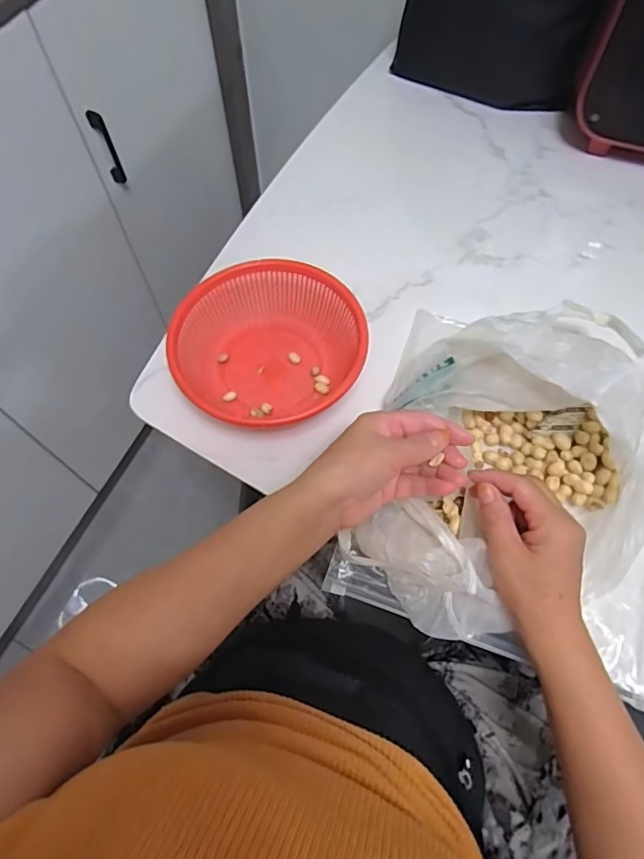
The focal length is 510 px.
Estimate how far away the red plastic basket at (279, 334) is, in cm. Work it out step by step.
Endpoints: (165, 344), (368, 344)
Actual size ≈ 19.2 cm
Apparent size = 368 − 165 = 203 px
Distance = focal length × actual size ÷ apparent size = 510 × 19.2 ÷ 203 = 48.2 cm
